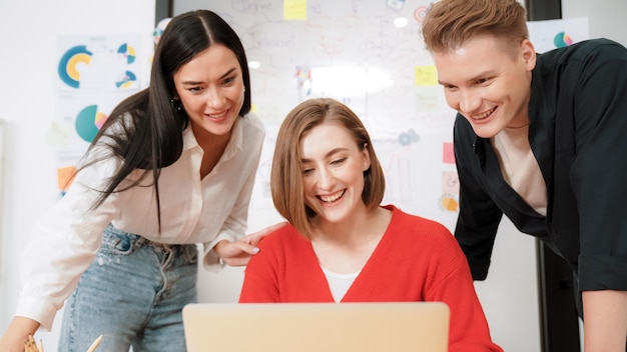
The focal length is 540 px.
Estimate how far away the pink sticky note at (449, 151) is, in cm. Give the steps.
Edge pixels: (448, 142), (448, 164)
Physical size ~ 7.9 cm
Apparent size = 164 - 142 = 22 px
Distance = focal length * physical size / apparent size = 540 * 7.9 / 22 = 193.9 cm
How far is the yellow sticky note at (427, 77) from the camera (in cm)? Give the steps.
Edge pixels: (413, 76), (436, 76)
Physical size ~ 8.4 cm
Apparent size = 436 - 413 = 23 px
Distance = focal length * physical size / apparent size = 540 * 8.4 / 23 = 197.2 cm
